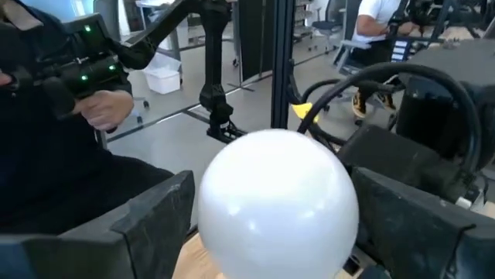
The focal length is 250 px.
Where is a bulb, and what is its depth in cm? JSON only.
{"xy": [279, 214], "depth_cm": 8.2}
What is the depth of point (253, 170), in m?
0.09
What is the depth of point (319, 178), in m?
0.09
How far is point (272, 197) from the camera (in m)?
0.08
